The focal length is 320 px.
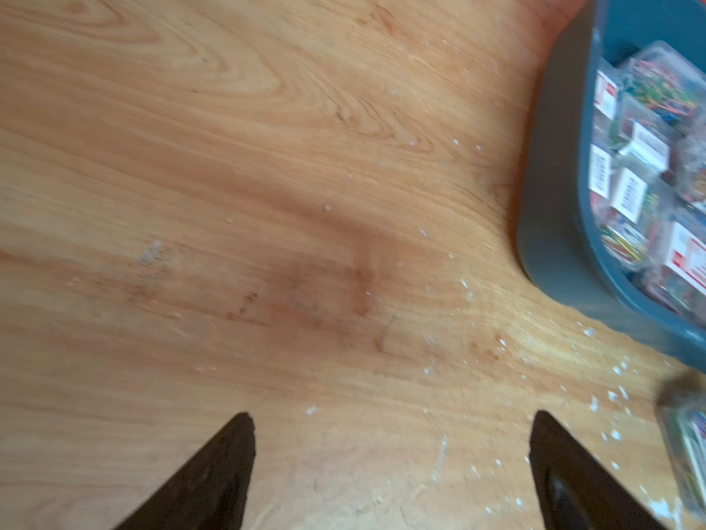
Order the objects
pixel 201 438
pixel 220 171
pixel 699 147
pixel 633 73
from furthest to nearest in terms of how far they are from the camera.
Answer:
pixel 633 73 > pixel 699 147 > pixel 220 171 > pixel 201 438

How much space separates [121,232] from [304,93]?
0.12 meters

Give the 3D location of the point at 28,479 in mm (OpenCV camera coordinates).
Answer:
(-122, 76, 144)

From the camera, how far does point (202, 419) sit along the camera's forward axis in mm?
157

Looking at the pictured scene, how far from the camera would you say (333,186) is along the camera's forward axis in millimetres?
189

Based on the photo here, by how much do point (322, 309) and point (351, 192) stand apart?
6.6 centimetres

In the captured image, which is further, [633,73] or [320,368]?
[633,73]

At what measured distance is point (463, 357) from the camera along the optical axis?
0.610 feet

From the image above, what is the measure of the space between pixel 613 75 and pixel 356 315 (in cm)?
27.1

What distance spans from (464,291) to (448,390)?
0.180 ft

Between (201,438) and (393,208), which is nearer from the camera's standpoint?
(201,438)

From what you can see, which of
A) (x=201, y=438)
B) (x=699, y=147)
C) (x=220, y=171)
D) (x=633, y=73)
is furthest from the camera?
(x=633, y=73)

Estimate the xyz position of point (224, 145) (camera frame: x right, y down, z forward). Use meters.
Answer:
(-0.068, -0.061, 0.181)

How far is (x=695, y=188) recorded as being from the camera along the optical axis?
0.20 metres

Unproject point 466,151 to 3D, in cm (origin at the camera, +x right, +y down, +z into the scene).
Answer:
(8.1, -7.4, 21.3)

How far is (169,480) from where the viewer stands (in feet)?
0.25

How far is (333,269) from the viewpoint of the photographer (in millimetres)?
180

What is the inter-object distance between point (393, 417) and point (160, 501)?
12.1 cm

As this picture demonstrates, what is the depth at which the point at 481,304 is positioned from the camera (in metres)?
0.19

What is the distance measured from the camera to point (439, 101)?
0.22 m

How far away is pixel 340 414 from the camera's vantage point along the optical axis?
16.8 cm

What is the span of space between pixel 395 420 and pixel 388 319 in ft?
0.16

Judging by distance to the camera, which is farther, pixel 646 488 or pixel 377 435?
pixel 646 488
